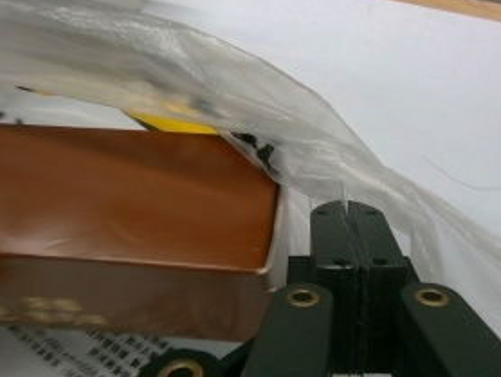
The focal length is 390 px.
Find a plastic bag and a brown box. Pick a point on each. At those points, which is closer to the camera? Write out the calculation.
Plastic bag: pixel (191, 85), depth ≈ 16.5 cm
Brown box: pixel (101, 228), depth ≈ 10.1 cm
Depths: 10.1 < 16.5
Closer: brown box
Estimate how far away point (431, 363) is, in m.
0.06
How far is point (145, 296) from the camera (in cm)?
12.6
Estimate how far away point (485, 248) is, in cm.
18.0
